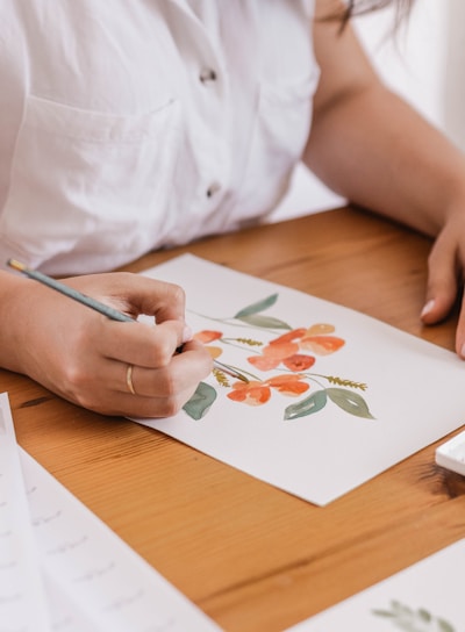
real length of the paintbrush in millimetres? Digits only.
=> 170
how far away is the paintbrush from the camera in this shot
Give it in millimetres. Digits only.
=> 889
